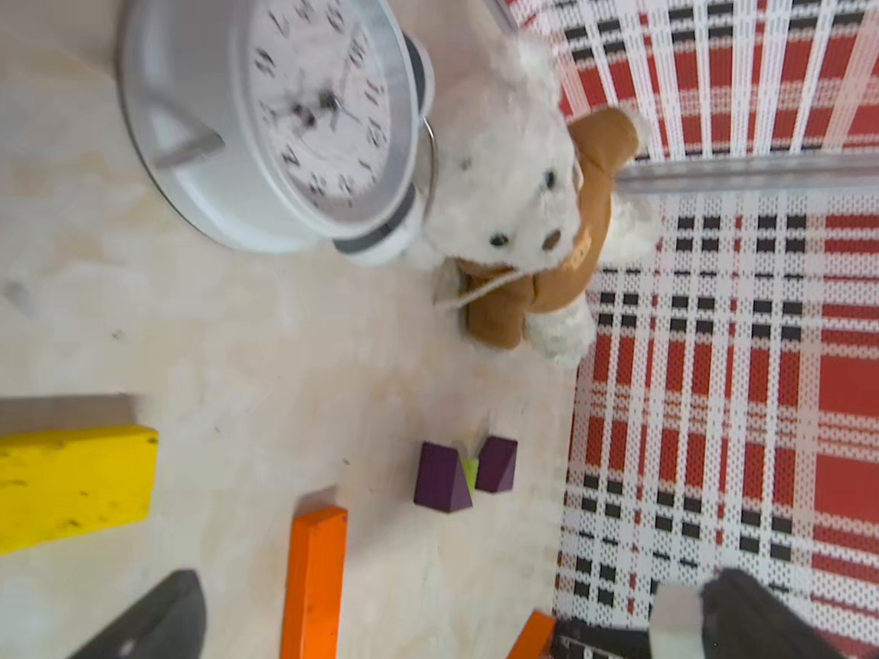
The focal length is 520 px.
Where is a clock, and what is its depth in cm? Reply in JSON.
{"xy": [274, 83], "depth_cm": 18.3}
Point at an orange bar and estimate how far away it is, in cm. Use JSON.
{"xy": [320, 530], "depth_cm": 26.4}
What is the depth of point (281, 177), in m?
0.175
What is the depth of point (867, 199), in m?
0.653
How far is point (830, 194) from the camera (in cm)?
67.3
